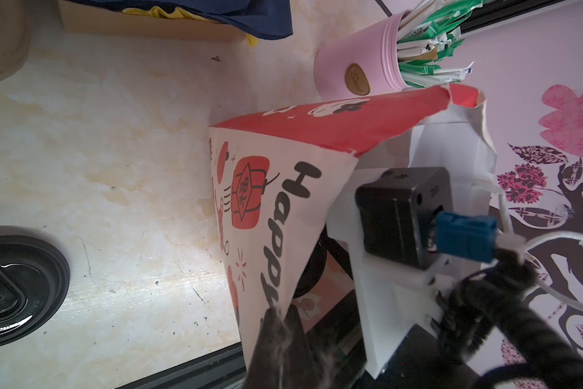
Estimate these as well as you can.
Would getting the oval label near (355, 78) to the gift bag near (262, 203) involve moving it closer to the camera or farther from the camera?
Closer.
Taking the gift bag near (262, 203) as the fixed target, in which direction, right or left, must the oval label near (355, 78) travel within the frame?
Left.
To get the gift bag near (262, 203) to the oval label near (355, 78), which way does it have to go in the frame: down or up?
Up.
